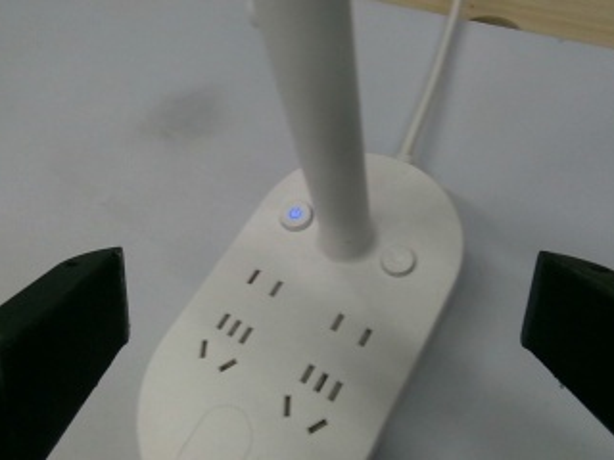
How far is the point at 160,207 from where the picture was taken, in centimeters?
25.6 centimeters
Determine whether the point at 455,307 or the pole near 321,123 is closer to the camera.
The pole near 321,123
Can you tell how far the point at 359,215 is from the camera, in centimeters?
16.0 centimeters
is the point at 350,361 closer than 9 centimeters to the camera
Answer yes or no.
No
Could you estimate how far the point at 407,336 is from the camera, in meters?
0.164 meters
